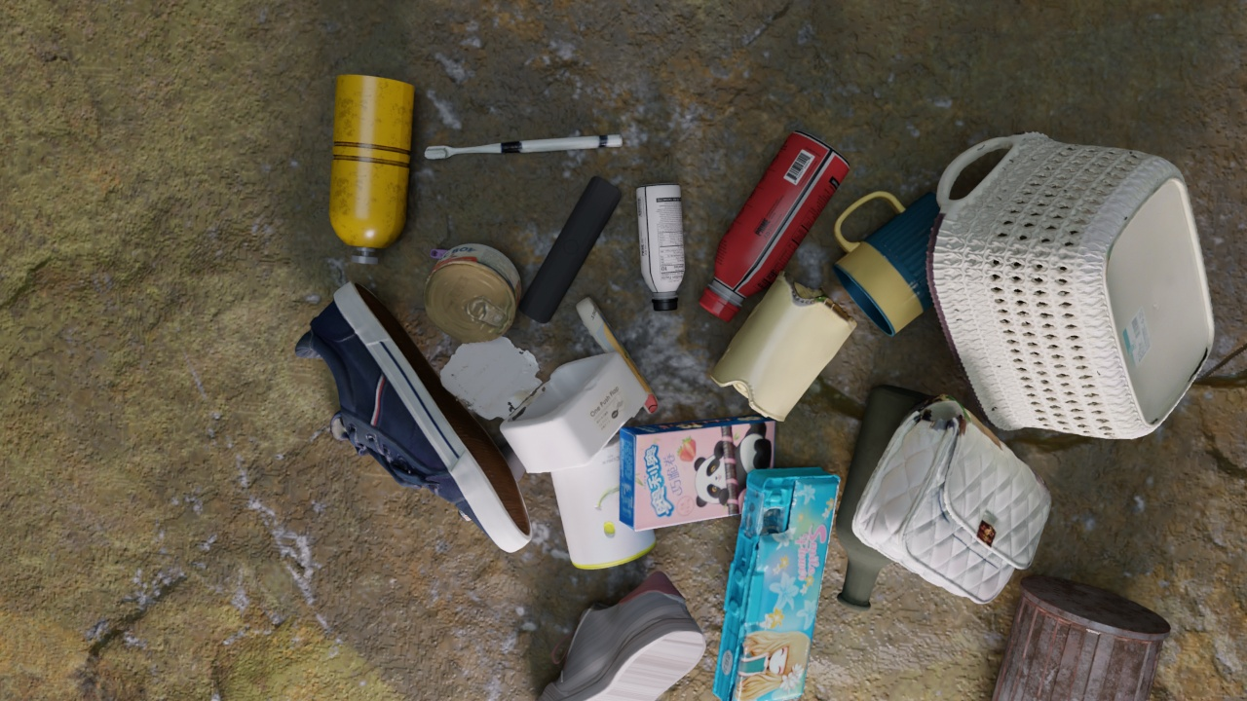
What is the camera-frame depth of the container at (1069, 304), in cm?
71.1
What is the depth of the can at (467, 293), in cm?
82.7
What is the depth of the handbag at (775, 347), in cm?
79.3
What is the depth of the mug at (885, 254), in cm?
79.1
